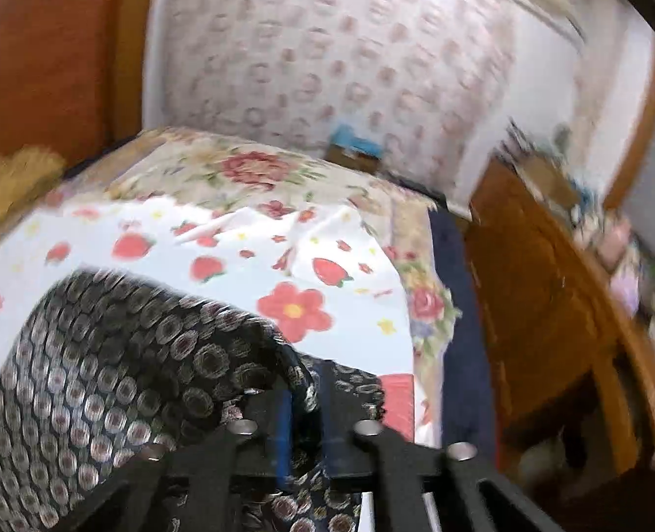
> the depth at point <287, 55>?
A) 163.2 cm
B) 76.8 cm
A)
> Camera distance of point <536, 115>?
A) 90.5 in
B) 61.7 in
B)
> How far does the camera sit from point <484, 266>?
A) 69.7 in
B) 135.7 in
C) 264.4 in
A)
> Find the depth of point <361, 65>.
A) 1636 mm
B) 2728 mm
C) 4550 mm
A)
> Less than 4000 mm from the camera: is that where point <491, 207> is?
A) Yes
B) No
A)
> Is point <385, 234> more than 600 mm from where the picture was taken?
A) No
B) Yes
B)
